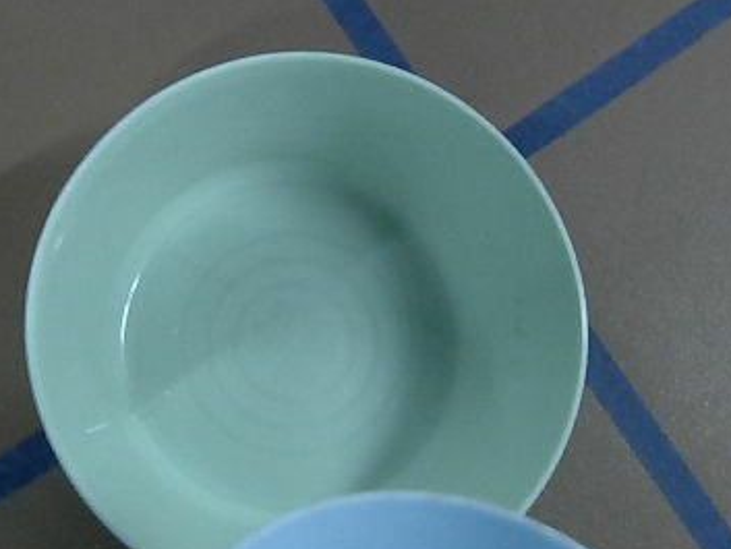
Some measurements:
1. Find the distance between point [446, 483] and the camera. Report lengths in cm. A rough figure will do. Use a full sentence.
The z-distance from the camera to point [446, 483] is 22 centimeters.
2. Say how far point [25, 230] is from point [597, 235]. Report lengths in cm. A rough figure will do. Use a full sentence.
A string stretched from point [25, 230] to point [597, 235] would measure 15 centimeters.
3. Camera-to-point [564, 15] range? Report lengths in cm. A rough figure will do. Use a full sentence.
From the viewpoint of this photo, point [564, 15] is 27 centimeters away.
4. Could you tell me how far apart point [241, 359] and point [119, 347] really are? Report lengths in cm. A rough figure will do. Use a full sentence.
Between point [241, 359] and point [119, 347], the distance is 3 centimeters.
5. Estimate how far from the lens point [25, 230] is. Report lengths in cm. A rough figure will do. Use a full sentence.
The camera sees point [25, 230] at a depth of 24 centimeters.
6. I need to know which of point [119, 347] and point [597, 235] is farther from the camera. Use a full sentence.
Of the two, point [119, 347] and point [597, 235], the farther is point [597, 235].
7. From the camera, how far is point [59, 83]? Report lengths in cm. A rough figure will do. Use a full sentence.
Seen from the camera, point [59, 83] lies at a depth of 25 centimeters.
